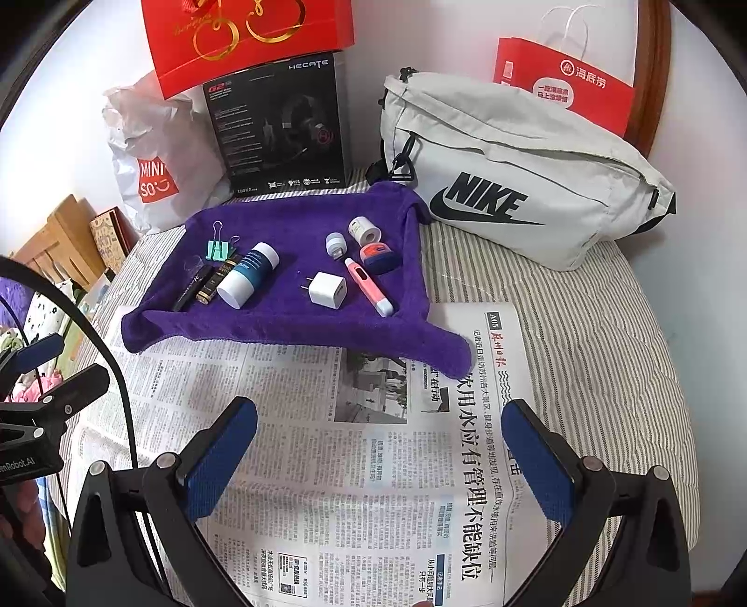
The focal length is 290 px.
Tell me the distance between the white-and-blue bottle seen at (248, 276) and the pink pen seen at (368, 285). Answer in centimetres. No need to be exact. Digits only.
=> 13
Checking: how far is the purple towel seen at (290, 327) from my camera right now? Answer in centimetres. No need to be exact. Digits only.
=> 25
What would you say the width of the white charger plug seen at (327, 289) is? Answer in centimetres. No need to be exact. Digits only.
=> 4
